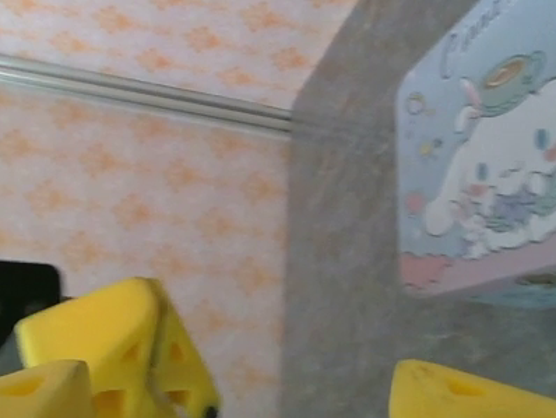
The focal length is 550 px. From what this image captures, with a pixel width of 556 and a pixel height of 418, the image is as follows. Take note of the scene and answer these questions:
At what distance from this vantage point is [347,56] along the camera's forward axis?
2.090 feet

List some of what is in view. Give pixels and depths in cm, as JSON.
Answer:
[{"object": "tin", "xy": [542, 171], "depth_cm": 20.2}]

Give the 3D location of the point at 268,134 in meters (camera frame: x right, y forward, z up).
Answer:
(-0.016, 0.898, 0.123)

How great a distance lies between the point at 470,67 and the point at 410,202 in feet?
0.244

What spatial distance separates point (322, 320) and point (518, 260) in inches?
15.68

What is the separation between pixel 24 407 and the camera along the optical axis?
0.072m

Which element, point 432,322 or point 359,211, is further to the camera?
point 359,211

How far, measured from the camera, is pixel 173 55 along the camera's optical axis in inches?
30.36

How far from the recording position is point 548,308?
292 millimetres

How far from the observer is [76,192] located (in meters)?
0.776

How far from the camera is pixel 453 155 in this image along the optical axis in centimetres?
25.8

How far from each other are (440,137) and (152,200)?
600 mm

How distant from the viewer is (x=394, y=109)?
0.497m

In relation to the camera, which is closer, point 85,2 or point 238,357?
point 85,2

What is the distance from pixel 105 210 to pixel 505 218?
65.7 cm

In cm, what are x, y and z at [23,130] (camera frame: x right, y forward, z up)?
(-37.9, 78.2, 11.6)

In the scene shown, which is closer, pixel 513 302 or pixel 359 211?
pixel 513 302

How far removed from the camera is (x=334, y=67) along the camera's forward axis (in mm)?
676
